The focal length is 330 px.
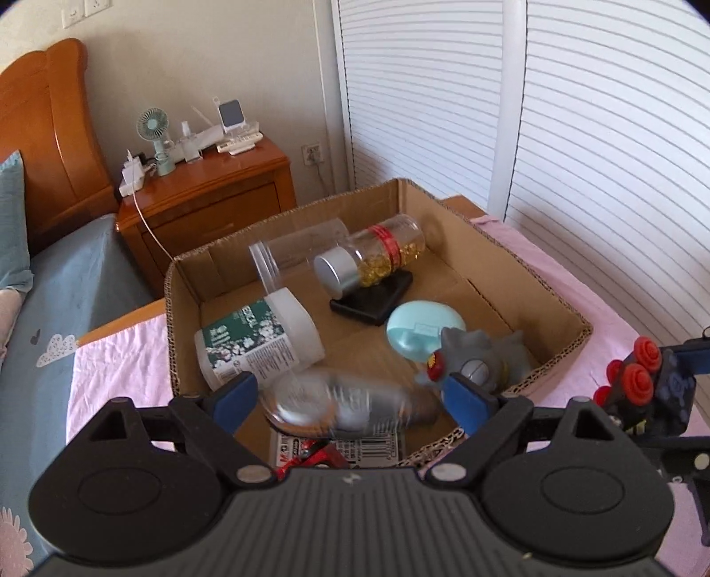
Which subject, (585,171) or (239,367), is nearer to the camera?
(239,367)

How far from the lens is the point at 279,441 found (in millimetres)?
197

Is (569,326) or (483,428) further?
(569,326)

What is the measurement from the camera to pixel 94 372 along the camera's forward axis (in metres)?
0.273

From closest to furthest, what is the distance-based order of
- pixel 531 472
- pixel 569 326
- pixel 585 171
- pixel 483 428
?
1. pixel 531 472
2. pixel 483 428
3. pixel 569 326
4. pixel 585 171

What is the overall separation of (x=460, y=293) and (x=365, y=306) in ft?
0.280

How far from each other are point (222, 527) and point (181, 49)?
3.894ft

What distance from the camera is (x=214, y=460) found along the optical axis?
0.206 feet

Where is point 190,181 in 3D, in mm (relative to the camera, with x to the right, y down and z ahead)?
(-408, -299, 738)

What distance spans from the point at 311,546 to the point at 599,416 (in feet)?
0.276

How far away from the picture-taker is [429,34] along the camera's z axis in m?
0.556

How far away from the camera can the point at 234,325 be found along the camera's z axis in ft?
0.739

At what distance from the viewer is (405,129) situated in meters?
0.836

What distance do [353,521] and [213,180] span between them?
32.18 inches

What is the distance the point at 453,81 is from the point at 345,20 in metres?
0.538

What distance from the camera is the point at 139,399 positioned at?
25.1cm

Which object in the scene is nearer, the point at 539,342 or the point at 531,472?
the point at 531,472

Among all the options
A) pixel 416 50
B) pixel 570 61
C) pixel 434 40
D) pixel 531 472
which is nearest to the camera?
pixel 531 472

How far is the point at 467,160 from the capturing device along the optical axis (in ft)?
2.223

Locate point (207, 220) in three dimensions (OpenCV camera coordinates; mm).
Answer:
(-364, -198, 771)

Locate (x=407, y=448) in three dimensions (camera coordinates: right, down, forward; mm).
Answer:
(35, 92, 187)

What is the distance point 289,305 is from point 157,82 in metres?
1.036

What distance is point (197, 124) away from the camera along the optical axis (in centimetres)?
91.1
